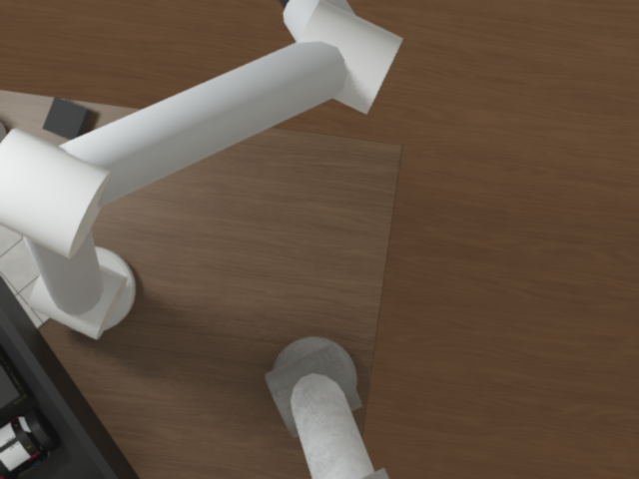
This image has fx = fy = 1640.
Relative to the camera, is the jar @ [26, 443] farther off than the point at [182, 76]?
No.
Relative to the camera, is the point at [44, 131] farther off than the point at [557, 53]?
No.
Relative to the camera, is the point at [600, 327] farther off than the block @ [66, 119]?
Yes.
